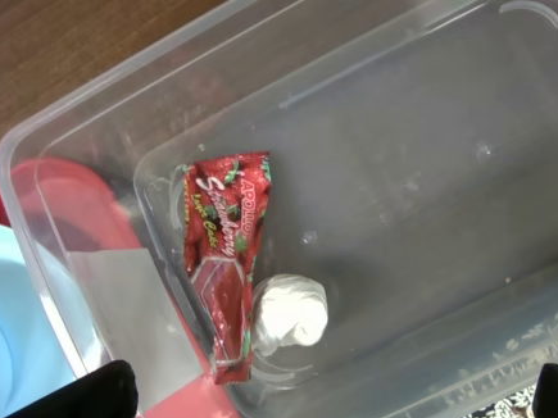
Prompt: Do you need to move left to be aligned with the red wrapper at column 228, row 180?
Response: yes

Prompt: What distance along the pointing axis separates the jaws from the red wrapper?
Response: 6.9 inches more.

